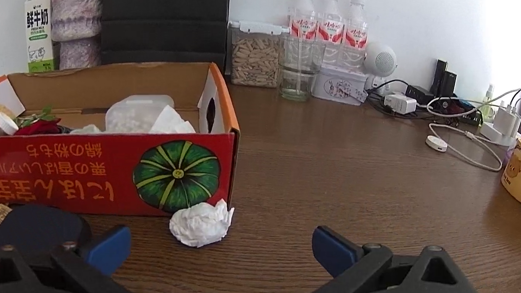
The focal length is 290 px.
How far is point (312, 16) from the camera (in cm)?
52.5
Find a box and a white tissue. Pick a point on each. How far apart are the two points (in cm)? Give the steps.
Box: at (336, 83), depth ≈ 50.4 cm
White tissue: at (200, 225), depth ≈ 18.2 cm
Difference in the image plane ≈ 30.0 cm
Depth difference = 50.4 - 18.2 = 32.2 cm
Total distance = √(difference in the image plane² + depth difference²) = √(30.0² + 32.2²) = 44.0 cm
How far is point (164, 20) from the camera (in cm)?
48.9
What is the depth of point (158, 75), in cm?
36.7
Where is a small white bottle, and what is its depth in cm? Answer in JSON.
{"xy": [331, 24], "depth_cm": 52.7}
